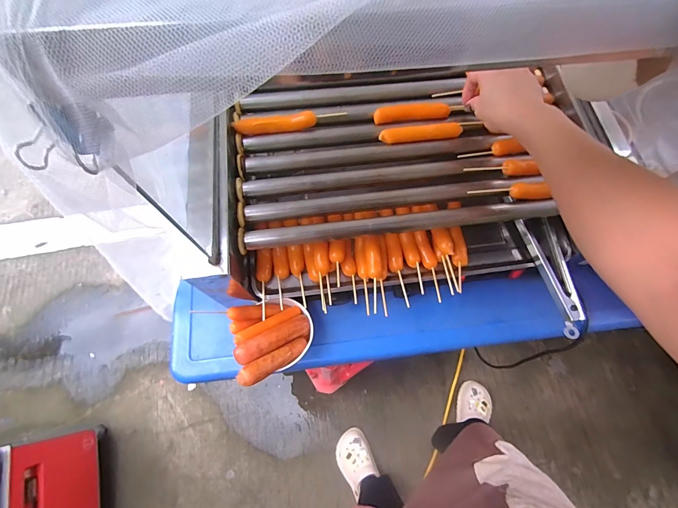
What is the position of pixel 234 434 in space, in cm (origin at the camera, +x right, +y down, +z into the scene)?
(-34.7, 59.7, 108.6)

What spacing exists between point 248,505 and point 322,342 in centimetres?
82.7

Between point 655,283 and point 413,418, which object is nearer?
point 655,283

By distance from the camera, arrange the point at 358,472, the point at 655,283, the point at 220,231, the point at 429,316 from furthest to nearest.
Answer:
the point at 358,472
the point at 429,316
the point at 220,231
the point at 655,283

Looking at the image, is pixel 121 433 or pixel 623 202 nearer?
pixel 623 202

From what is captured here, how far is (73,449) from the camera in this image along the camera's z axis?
905 millimetres

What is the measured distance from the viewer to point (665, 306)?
0.806 feet

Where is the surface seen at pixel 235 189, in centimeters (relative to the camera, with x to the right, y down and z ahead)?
(-13.4, -8.4, 42.2)

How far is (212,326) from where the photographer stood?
0.545 meters

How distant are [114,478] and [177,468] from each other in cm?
19.2

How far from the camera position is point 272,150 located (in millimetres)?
466

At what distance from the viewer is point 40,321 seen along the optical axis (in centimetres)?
120.9

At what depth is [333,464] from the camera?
1.038 meters

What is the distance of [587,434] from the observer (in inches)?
43.90

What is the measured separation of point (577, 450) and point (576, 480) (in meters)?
0.091

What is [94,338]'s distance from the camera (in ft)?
3.887

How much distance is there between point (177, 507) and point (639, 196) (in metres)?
1.331

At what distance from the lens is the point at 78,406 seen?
43.55 inches

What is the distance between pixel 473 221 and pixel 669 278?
20.4 centimetres

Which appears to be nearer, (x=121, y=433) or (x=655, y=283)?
(x=655, y=283)

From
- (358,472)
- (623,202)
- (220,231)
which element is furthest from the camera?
(358,472)

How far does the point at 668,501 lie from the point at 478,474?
1.070m

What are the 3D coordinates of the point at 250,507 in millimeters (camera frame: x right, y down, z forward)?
(-272, 779, 1005)
